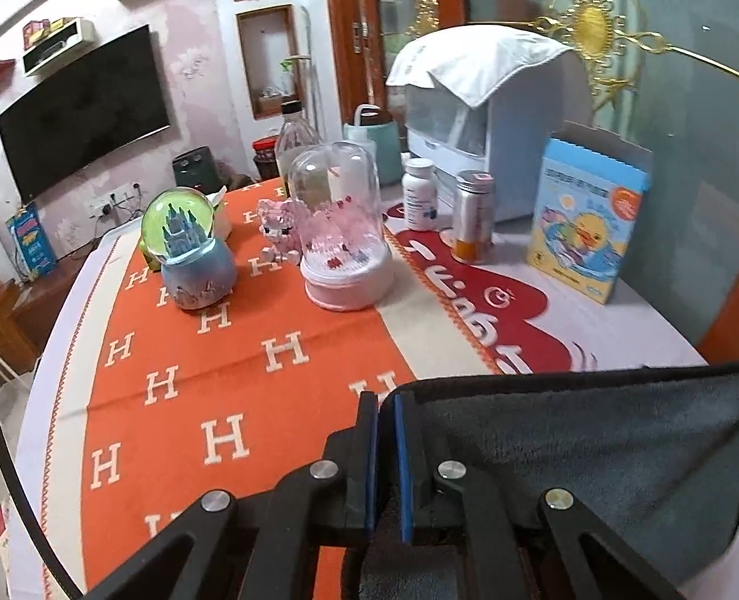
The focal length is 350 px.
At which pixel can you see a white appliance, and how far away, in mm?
(494, 119), 374 mm

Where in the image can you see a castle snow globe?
(184,249)

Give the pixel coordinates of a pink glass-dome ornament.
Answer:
(345, 238)

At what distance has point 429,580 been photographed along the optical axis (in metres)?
0.116

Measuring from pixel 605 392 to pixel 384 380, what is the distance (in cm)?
19.3

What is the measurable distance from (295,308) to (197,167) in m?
1.525

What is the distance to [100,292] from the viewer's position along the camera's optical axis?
48.9 centimetres

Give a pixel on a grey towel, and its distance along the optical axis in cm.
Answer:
(596, 457), 14.8 cm

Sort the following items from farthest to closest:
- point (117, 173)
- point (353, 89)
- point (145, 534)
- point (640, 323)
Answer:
point (117, 173), point (353, 89), point (640, 323), point (145, 534)

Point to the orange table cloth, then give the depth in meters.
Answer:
(246, 384), 0.322 meters

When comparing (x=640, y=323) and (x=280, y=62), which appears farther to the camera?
(x=280, y=62)

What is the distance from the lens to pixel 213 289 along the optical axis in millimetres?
402

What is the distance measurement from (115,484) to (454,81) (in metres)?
0.577

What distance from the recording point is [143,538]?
0.645 ft

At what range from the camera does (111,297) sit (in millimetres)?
467

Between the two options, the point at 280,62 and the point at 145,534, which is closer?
the point at 145,534

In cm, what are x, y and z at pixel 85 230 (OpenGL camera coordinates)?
(-175.5, 45.3, -157.5)

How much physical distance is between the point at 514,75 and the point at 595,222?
7.94 inches

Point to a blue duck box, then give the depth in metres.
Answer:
(584, 232), 0.337 metres

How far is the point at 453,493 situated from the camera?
2.65 inches

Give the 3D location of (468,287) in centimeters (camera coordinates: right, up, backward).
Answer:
(11.8, 1.6, -40.4)

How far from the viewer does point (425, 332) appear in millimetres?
354

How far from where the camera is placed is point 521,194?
1.515 ft
